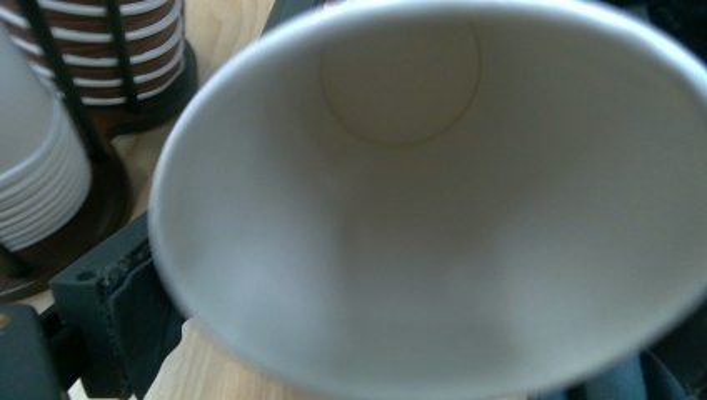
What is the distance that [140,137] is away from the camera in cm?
21.7

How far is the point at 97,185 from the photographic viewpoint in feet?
0.60

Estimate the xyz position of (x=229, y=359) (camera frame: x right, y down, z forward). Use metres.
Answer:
(-0.059, 0.076, 0.171)

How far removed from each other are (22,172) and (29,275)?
5.1cm

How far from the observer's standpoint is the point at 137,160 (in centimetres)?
20.9

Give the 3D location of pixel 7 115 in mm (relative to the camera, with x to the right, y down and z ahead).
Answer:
(-119, -29, 123)

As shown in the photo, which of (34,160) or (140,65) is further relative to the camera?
(140,65)

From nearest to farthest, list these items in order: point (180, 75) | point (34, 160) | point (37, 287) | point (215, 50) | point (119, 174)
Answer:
point (34, 160) < point (37, 287) < point (119, 174) < point (180, 75) < point (215, 50)

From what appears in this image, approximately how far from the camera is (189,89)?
23.5 centimetres

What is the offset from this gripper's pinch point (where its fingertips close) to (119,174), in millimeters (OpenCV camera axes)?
(-134, -16, 78)

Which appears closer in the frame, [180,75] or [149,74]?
[149,74]

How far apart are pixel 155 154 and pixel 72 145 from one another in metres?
0.06

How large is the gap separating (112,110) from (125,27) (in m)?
0.05

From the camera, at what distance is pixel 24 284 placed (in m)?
0.15

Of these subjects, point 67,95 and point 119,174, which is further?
point 119,174

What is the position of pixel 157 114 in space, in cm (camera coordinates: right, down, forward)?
(-11.8, -5.2, 21.7)

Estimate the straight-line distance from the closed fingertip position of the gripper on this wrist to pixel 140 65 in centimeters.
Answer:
16.7

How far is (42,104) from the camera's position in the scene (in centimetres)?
13.8

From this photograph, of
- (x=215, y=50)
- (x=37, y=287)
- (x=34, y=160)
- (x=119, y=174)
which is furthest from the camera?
(x=215, y=50)

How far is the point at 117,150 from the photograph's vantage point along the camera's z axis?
0.21 m

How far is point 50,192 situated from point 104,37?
0.08 metres

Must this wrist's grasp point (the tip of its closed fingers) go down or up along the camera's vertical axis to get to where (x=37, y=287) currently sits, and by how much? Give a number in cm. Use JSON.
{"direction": "down", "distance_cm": 3.6}

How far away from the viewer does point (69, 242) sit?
166mm

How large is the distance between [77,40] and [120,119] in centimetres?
4.7

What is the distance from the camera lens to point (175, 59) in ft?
0.71

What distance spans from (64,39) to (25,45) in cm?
2.0
